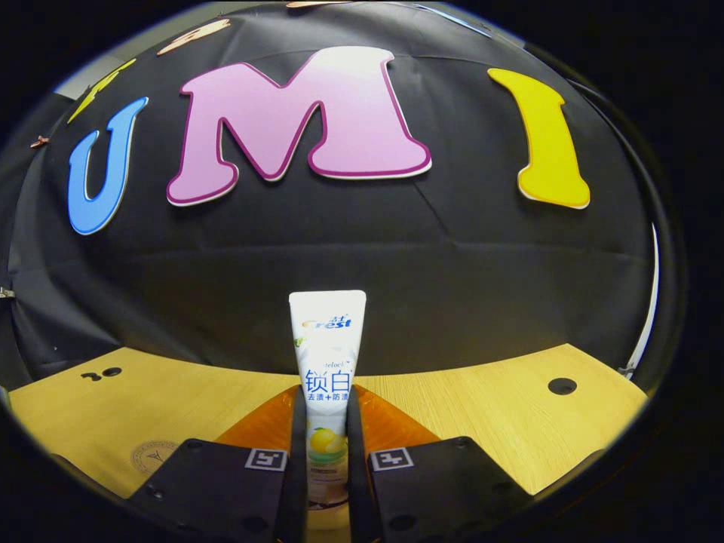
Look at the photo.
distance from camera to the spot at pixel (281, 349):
33.8 cm.
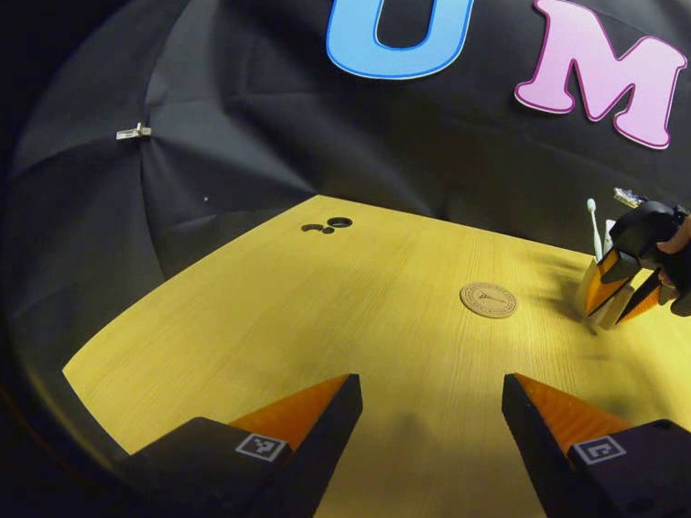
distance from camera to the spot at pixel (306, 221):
63.0 cm.
